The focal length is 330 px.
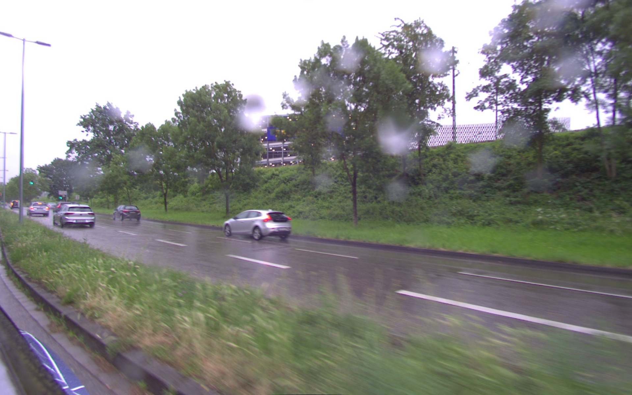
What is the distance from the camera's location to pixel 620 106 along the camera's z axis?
9.72 m

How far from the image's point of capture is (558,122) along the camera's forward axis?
1882cm

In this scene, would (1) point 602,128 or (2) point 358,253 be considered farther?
(1) point 602,128

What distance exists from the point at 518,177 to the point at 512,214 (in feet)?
14.3

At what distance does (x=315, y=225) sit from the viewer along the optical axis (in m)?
21.6

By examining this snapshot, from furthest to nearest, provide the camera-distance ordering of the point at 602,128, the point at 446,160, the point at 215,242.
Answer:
the point at 446,160 → the point at 602,128 → the point at 215,242

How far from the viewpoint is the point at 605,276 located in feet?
27.4

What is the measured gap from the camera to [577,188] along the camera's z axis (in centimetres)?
1764

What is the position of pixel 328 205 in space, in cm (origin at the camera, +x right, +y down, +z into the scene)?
(141, 73, 2734)

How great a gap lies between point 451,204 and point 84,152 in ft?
231

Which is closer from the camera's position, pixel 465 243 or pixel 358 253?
pixel 465 243

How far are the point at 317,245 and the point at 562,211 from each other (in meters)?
11.8

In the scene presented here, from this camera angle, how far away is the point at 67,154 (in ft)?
211

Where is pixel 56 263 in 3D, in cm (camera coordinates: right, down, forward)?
(-528, 135, 680)

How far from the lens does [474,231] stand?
49.8 ft

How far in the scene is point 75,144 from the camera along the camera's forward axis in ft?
209

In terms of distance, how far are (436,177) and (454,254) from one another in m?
13.4

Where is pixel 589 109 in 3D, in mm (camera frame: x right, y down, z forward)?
(9060, -2732, 10676)

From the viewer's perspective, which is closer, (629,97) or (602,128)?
(629,97)

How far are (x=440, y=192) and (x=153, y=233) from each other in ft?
60.6

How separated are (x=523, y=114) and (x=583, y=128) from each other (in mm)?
5897

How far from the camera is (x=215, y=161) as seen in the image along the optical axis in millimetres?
28692

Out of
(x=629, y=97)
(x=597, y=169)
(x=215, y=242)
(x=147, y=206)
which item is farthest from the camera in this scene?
(x=147, y=206)
